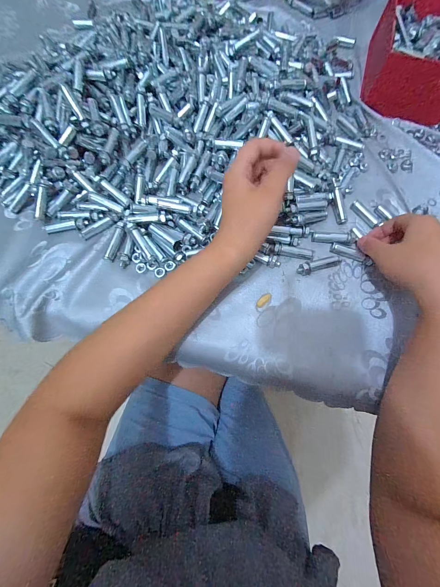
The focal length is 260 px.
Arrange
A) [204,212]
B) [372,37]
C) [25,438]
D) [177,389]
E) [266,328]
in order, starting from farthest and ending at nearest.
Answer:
[372,37] → [177,389] → [204,212] → [266,328] → [25,438]

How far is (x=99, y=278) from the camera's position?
1.020ft

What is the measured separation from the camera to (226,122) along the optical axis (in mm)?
354

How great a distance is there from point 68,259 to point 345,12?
66.0cm

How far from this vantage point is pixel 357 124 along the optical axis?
38.8 centimetres

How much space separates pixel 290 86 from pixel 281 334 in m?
0.341

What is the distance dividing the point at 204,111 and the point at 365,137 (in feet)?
0.779

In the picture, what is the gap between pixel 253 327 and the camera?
29.1 cm

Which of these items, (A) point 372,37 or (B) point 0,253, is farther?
(A) point 372,37

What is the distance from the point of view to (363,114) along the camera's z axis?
0.397m

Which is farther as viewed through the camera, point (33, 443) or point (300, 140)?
point (300, 140)

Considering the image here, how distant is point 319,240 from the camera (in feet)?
1.065

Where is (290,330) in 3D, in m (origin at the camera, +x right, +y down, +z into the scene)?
(0.078, 0.041, 0.290)

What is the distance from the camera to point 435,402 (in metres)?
0.228

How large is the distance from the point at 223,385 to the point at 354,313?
28.2 cm

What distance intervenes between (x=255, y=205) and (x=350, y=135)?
26.8 centimetres

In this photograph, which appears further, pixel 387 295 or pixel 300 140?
pixel 300 140

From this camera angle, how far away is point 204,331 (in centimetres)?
29.4

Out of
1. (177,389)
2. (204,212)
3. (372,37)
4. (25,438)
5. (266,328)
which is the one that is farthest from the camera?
(372,37)

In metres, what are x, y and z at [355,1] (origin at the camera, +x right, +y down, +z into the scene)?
(0.250, -0.539, 0.479)

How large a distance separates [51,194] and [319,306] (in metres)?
0.360

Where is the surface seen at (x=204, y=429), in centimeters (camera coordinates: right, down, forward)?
(-2.5, 21.6, 41.2)

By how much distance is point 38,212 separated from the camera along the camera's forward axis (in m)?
0.323
